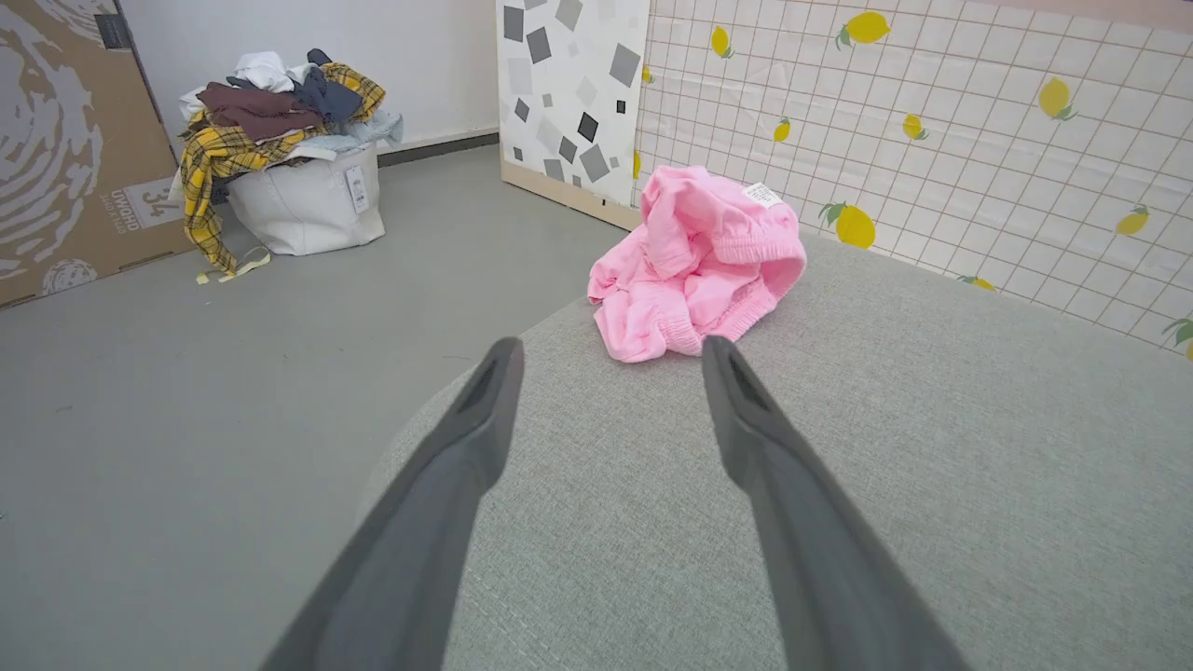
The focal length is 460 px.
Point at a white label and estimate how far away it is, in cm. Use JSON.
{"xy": [354, 173], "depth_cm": 109.7}
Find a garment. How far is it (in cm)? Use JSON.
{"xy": [697, 273], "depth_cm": 33.7}
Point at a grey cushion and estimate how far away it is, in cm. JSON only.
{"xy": [992, 417], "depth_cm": 27.5}
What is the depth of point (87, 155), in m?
0.91
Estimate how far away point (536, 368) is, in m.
0.32
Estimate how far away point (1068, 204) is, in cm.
71.0
